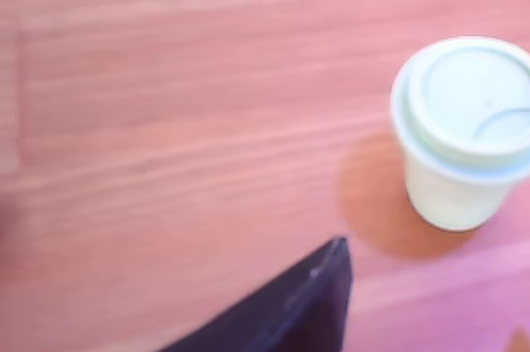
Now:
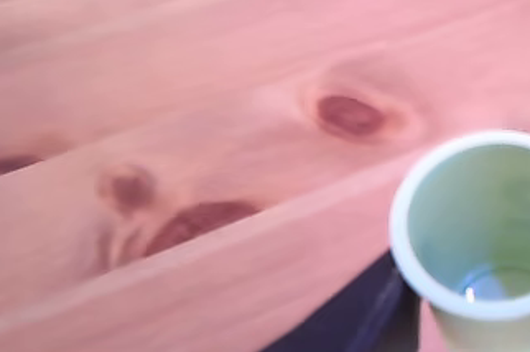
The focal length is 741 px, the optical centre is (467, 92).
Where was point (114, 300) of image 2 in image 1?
[268, 9]
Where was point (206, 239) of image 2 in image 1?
out of view
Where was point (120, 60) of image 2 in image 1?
out of view
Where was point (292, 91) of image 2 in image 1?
out of view
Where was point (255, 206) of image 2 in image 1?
out of view
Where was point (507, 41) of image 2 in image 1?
out of view
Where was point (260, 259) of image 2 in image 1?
[403, 6]
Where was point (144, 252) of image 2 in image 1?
out of view
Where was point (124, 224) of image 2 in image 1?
out of view
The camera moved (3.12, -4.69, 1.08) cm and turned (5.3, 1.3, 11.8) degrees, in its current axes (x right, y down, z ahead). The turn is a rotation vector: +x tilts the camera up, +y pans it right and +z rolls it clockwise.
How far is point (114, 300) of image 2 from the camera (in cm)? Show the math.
Same point in image 1: (268, 9)
Lens distortion: small
With the camera's turn undone = (268, 9) rotated by (-5.3, -1.3, -11.8) degrees = (245, 121)
Parallax in y = 121 - 300 = -179 px
Pixels from centre = 121 - 92 = 29 px
Depth = (focal length × move down - pixels from centre × move ahead) / parallax = (741 × (-4.69) - 29 × 1.08) / (-179) = (-3475.29 - 31.32) / (-179) = -3506.61 / (-179) = 19.6 cm
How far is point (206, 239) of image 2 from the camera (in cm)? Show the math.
Same point in image 1: out of view, so can't triangulate
Estimated depth ≈ 21.2 cm
